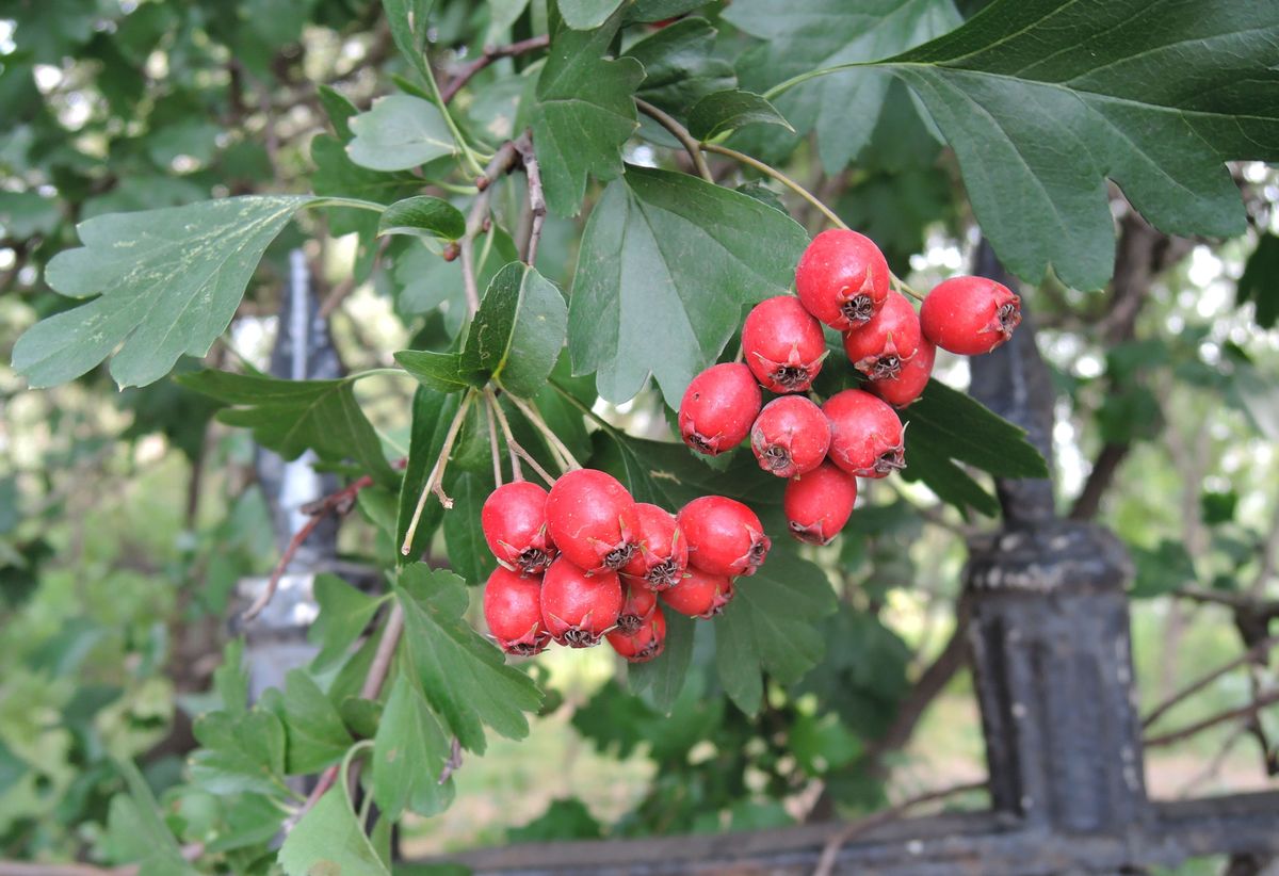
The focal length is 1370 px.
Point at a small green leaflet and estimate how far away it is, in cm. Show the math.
Location: (151, 288)
Edges: (18, 370), (309, 198)
Size in pixels = √((309 − 18)² + (370 − 198)²) = 338 px
Physical size ≈ 4.8 cm
Depth = focal length × physical size / size in pixels = 1370 × 4.8 / 338 = 19.5 cm
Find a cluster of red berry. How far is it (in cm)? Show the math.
Location: (851, 411)
Edges: (705, 453), (976, 276)
Size in pixels = √((976 − 705)² + (453 − 276)²) = 324 px
Physical size ≈ 4.0 cm
Depth = focal length × physical size / size in pixels = 1370 × 4.0 / 324 = 16.9 cm
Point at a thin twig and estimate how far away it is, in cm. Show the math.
Location: (779, 179)
Edges: (701, 143), (846, 224)
Size in pixels = √((846 − 701)² + (224 − 143)²) = 166 px
Physical size ≈ 2.2 cm
Depth = focal length × physical size / size in pixels = 1370 × 2.2 / 166 = 18.2 cm
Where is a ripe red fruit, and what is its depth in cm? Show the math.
Location: (842, 279)
Edges: (837, 229), (848, 328)
Size in pixels = √((848 − 837)² + (328 − 229)²) = 100 px
Physical size ≈ 1.2 cm
Depth = focal length × physical size / size in pixels = 1370 × 1.2 / 100 = 16.4 cm
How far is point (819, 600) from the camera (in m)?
0.226
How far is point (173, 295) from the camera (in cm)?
19.3
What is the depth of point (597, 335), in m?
0.187
